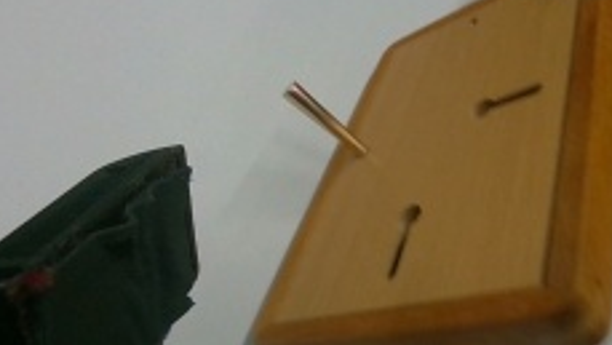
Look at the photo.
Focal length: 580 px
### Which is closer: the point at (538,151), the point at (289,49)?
The point at (538,151).

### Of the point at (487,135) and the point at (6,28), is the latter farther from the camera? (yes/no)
Yes.

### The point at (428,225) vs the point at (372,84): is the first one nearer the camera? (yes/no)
Yes.

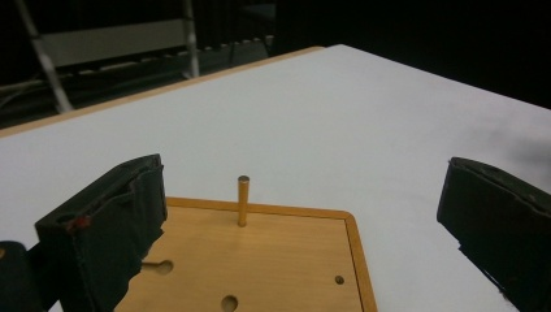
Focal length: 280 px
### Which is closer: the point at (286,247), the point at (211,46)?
The point at (286,247).

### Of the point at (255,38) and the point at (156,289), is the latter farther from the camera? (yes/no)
No.

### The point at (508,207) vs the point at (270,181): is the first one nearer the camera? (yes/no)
Yes.

